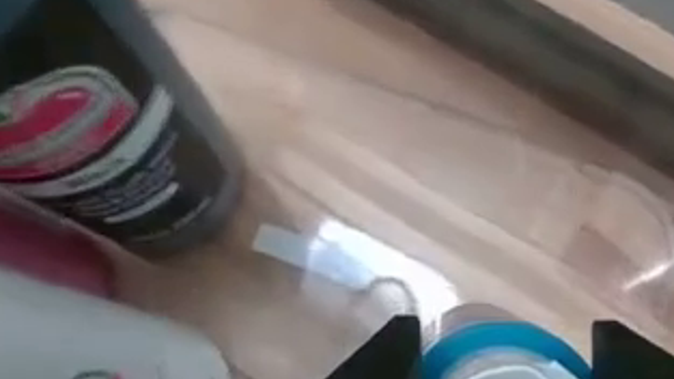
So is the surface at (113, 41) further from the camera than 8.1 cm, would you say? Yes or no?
Yes
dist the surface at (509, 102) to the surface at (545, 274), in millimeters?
59
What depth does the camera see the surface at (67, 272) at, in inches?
7.7
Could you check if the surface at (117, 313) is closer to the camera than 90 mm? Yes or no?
No
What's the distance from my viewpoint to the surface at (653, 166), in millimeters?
217
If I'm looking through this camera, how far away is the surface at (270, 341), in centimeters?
21.5
